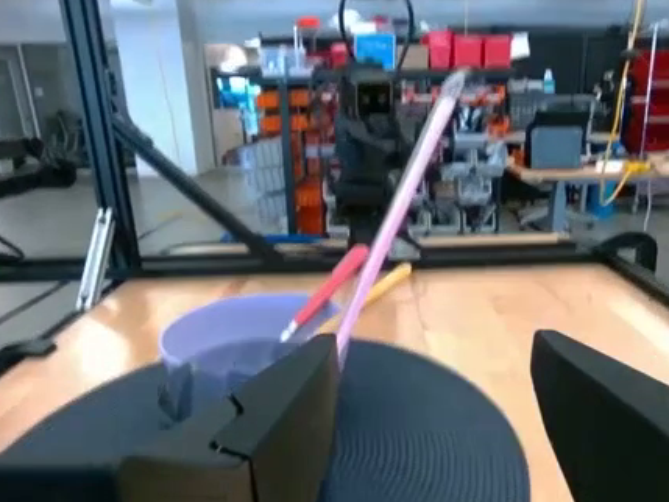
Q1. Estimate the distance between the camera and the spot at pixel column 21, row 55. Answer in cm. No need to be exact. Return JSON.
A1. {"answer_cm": 505}

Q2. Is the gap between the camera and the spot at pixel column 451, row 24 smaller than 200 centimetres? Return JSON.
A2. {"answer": false}

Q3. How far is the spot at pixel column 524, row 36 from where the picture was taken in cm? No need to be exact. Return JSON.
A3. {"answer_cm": 414}

